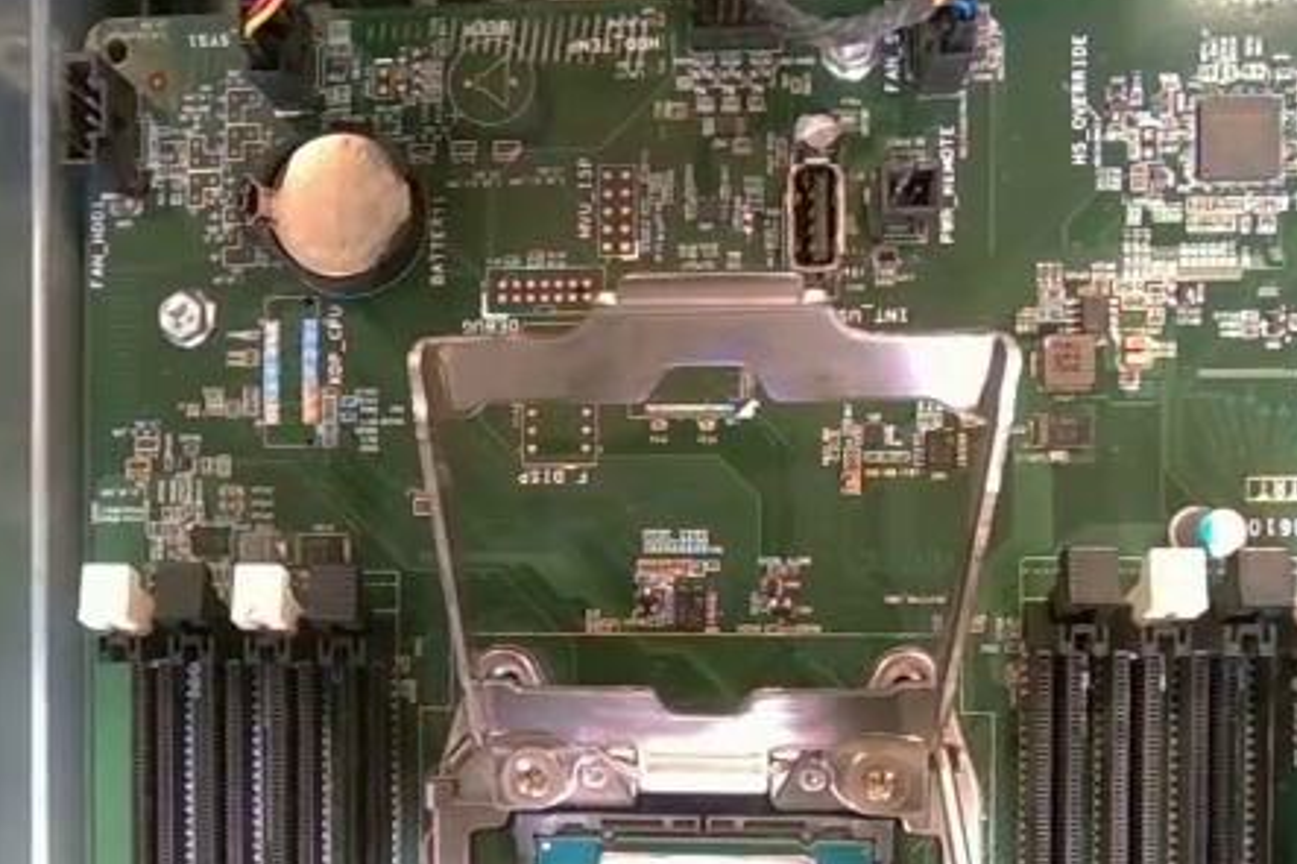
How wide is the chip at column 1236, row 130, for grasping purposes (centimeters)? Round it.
1cm
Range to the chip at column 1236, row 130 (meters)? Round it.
0.15m
